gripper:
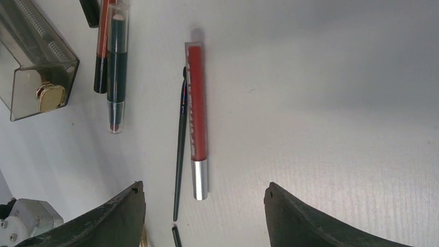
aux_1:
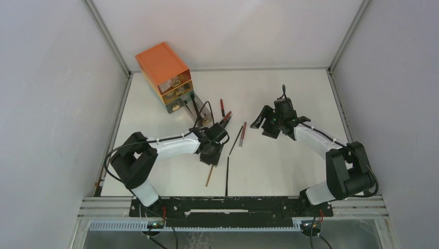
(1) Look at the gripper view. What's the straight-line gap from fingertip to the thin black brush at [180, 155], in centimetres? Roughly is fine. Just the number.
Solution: 11
